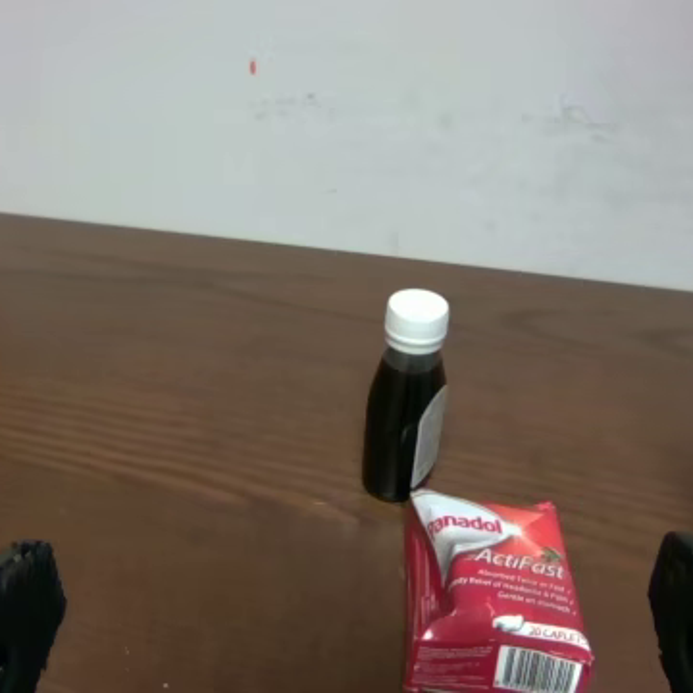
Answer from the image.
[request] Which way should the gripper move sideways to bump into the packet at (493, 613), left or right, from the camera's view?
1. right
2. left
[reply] 1. right
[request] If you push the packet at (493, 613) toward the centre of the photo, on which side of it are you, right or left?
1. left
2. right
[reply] 2. right
